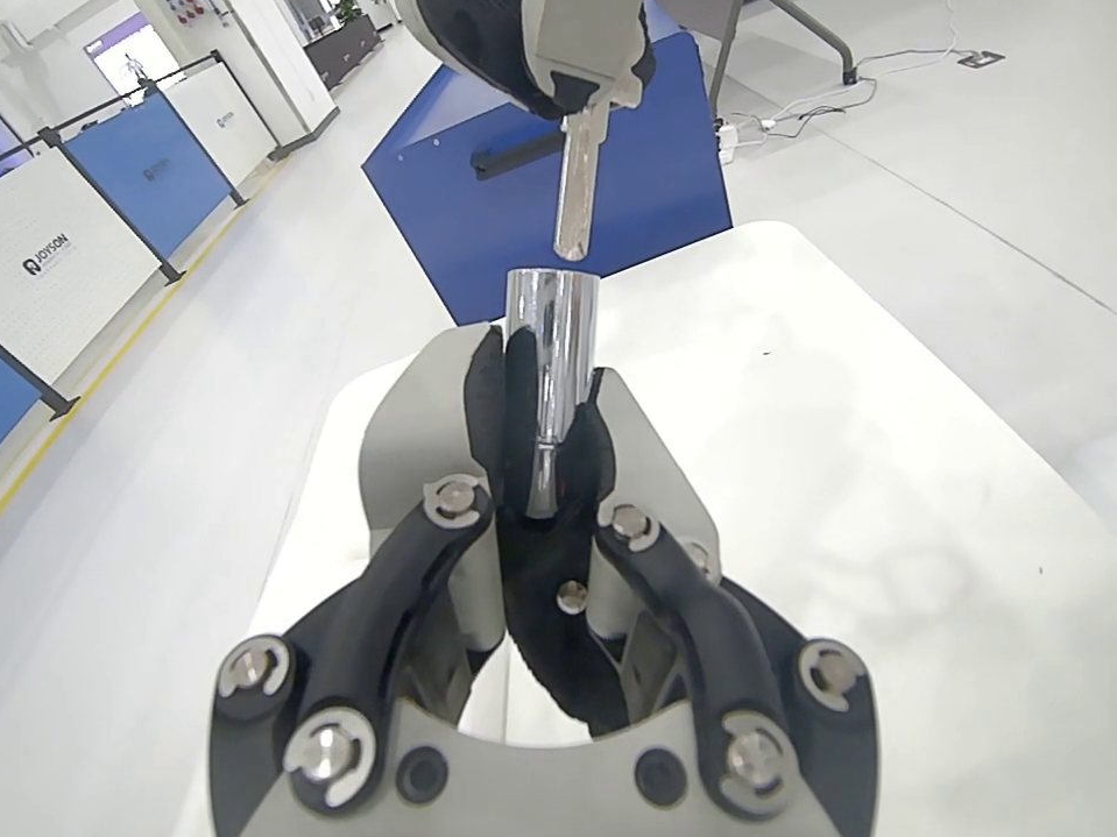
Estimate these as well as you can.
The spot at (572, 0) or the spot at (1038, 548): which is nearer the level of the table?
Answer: The spot at (1038, 548) is lower.
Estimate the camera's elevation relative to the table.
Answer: The camera is at 34.3cm.
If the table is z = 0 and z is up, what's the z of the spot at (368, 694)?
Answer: Its height is 28.5cm.
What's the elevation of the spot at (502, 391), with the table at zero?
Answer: Its height is 27.6cm.
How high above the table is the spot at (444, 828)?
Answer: Its height is 28.1cm.
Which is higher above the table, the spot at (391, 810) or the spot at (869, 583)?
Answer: The spot at (391, 810) is higher.
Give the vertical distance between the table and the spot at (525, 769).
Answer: It's 27.8cm up.
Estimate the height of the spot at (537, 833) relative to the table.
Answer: Its height is 27.8cm.
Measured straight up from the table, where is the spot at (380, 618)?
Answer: It's 28.6cm up.
